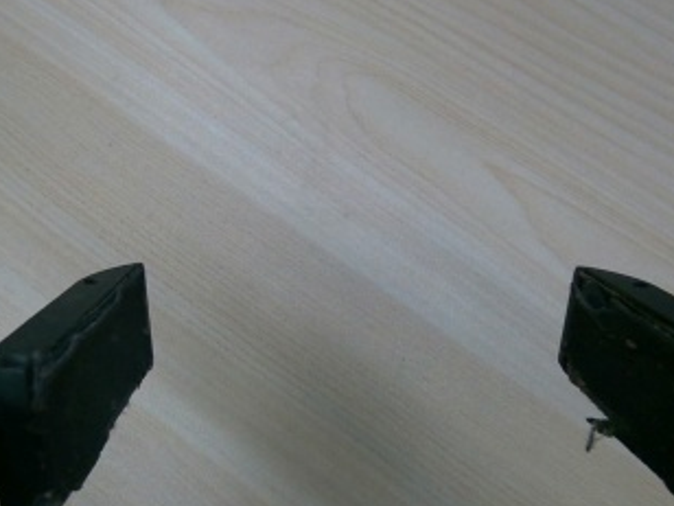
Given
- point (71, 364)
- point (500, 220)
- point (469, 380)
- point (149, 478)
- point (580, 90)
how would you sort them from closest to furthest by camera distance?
point (71, 364), point (149, 478), point (469, 380), point (500, 220), point (580, 90)

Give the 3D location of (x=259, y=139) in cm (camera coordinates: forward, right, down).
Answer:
(18.9, -3.1, -4.6)

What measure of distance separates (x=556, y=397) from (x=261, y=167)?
5.41 inches

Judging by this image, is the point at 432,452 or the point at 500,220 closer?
the point at 432,452

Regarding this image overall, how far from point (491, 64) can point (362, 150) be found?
0.074 metres

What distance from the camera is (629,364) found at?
0.247 ft

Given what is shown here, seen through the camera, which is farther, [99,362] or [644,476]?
[644,476]

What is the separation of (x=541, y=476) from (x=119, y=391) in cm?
14.4

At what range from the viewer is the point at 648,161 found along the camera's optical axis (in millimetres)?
207

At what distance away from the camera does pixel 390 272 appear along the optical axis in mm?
179

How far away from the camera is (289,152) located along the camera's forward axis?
0.620 feet

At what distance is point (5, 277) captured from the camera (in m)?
0.162

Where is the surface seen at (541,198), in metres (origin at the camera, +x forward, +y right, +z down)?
(0.195, 0.082, -0.022)

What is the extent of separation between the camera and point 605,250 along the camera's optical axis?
191 millimetres

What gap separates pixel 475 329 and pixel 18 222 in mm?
172

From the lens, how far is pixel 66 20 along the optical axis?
19.7 centimetres

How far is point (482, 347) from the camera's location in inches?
6.85

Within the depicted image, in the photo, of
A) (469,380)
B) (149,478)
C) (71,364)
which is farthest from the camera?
(469,380)

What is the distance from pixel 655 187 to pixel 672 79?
0.188 feet

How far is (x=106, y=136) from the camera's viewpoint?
0.599 feet

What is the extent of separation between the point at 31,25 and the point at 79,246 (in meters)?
0.104

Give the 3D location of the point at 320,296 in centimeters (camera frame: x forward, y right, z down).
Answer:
(17.3, -0.6, 1.6)

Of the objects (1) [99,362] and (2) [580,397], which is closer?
(1) [99,362]
